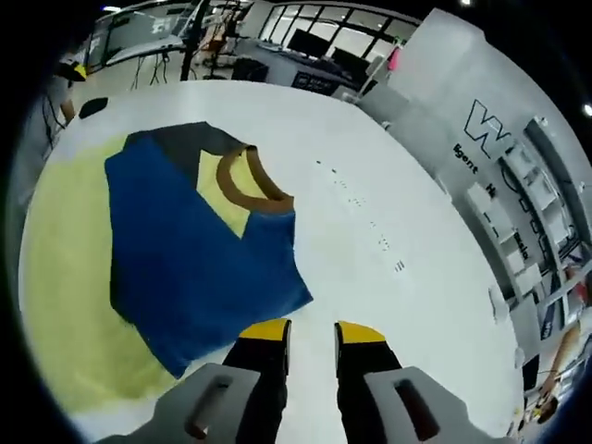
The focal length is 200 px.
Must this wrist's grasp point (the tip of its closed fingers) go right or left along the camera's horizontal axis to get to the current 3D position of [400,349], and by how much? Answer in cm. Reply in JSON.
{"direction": "right", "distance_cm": 10.8}

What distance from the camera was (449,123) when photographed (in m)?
1.550

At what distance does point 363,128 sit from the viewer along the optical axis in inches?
24.58

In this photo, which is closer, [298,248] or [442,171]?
[298,248]

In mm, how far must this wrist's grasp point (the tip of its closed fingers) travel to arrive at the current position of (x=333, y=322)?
76

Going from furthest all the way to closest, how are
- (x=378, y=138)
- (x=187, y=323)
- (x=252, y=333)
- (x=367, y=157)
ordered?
(x=378, y=138) → (x=367, y=157) → (x=187, y=323) → (x=252, y=333)

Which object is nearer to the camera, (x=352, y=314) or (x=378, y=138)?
(x=352, y=314)

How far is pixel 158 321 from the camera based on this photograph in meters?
0.108

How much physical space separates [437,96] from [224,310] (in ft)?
8.531

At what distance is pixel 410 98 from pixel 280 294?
97.63 inches

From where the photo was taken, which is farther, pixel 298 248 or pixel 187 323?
pixel 298 248

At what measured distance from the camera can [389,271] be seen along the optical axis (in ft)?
0.872

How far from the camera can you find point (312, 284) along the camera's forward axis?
206 mm

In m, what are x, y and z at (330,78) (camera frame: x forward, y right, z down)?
(1.700, 0.269, -1.730)

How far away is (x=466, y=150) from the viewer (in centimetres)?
152.8

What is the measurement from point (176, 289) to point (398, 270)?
0.286 meters

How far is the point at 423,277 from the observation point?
0.292 meters

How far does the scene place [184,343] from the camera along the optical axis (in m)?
0.113

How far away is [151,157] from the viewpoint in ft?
0.620

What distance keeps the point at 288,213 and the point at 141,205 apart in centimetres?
17.0

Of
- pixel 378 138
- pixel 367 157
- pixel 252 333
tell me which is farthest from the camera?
pixel 378 138

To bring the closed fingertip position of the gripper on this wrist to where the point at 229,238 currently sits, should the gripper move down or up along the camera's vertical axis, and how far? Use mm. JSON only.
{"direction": "up", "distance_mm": 49}

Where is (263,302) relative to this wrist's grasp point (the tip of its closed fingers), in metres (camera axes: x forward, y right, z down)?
(0.031, -0.049, 0.005)

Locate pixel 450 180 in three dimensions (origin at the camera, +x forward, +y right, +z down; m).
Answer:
(1.787, 1.687, -0.594)

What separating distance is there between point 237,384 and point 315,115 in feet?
1.979

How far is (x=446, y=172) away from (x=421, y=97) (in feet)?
3.061

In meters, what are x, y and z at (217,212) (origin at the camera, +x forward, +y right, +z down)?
(0.192, -0.094, -0.020)
